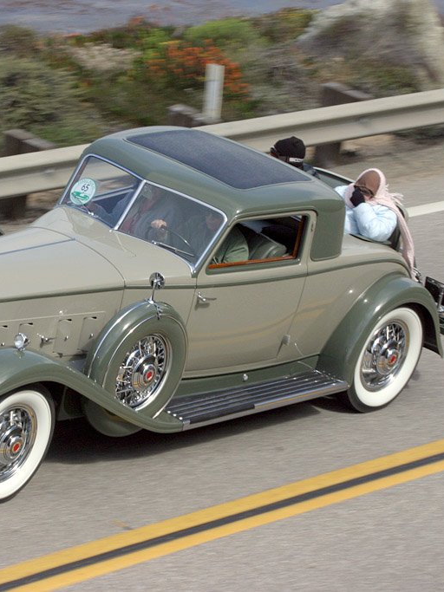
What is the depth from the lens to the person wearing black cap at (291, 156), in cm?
1507.0
